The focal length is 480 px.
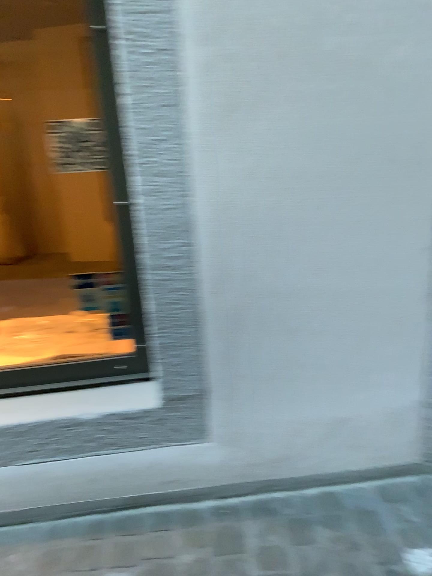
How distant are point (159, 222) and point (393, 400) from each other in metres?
0.97

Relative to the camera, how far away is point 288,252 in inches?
55.0

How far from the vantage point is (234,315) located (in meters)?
1.44

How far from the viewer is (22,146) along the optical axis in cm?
408

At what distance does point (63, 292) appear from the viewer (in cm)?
395

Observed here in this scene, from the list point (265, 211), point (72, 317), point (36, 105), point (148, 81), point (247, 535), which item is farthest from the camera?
point (36, 105)

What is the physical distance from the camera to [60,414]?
1493 mm

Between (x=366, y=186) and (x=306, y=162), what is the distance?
0.20m

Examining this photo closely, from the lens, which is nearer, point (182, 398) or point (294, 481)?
point (182, 398)

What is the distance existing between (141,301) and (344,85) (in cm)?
84

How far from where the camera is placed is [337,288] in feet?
4.74

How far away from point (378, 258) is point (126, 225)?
0.78m

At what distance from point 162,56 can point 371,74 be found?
0.55m

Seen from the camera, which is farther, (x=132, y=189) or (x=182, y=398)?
(x=182, y=398)

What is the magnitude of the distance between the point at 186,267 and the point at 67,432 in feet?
2.12

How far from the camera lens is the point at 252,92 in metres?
1.26

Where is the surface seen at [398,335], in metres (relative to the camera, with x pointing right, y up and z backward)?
(0.58, -0.17, -1.52)

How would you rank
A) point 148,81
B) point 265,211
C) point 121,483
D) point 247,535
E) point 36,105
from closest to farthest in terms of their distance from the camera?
1. point 148,81
2. point 265,211
3. point 247,535
4. point 121,483
5. point 36,105

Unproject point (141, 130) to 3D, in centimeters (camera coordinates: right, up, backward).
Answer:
(-19, 40, -127)

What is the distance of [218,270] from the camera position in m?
1.39

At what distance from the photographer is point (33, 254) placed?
436cm

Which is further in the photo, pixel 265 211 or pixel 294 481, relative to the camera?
pixel 294 481

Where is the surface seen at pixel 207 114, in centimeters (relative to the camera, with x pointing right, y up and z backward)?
(-2, 44, -127)
